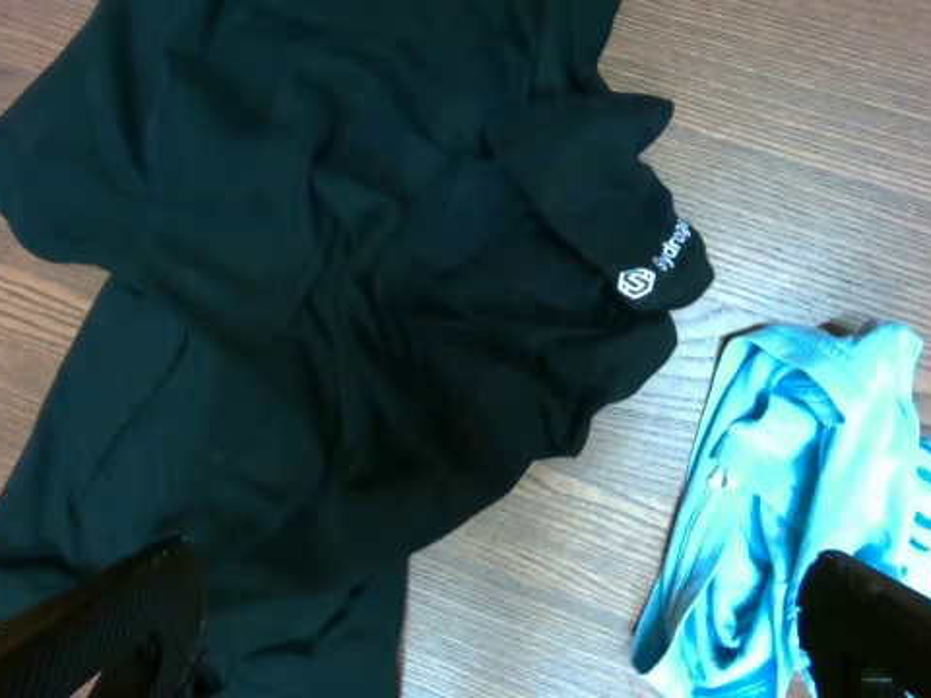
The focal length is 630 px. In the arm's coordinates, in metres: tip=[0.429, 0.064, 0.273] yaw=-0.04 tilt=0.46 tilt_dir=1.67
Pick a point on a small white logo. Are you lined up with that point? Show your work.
Small white logo: at (635, 282)
Going straight down, the gripper lands at: (535, 414)
Error right in the picture ≈ 0.051 m
Error up in the picture ≈ 0.071 m
Picture right, in the arm's axes = (cos(yaw), sin(yaw)) = (cos(-0.04), sin(-0.04)) = (0.999, -0.040)
Picture up, in the arm's axes = (-sin(yaw), cos(yaw)) = (0.040, 0.999)
Move = error right * picture right + error up * picture up = 0.051 * (0.999, -0.040) + 0.071 * (0.040, 0.999) = (0.054, 0.069) m
Goal = tip + move = (0.429, 0.064) + (0.054, 0.069) = (0.483, 0.133) m
Distance to move = sqrt(0.054^2 + 0.069^2) = 0.088 m
Lined up (within 0.02 m)? 0.088 >= 0.02, so no
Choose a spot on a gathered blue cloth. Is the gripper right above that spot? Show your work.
Gathered blue cloth: at (821, 475)
Going straight down, the gripper lands at: (535, 414)
Error right in the picture ≈ 0.147 m
Error up in the picture ≈ -0.028 m
Picture right, in the arm's axes = (cos(yaw), sin(yaw)) = (cos(-0.04), sin(-0.04)) = (0.999, -0.040)
Picture up, in the arm's axes = (-sin(yaw), cos(yaw)) = (0.040, 0.999)
Move = error right * picture right + error up * picture up = 0.147 * (0.999, -0.040) + (-0.028) * (0.040, 0.999) = (0.146, -0.034) m
Goal = tip + move = (0.429, 0.064) + (0.146, -0.034) = (0.575, 0.030) m
Distance to move = sqrt(0.146^2 + (-0.034)^2) = 0.150 m
Lined up (within 0.02 m)? 0.150 >= 0.02, so no
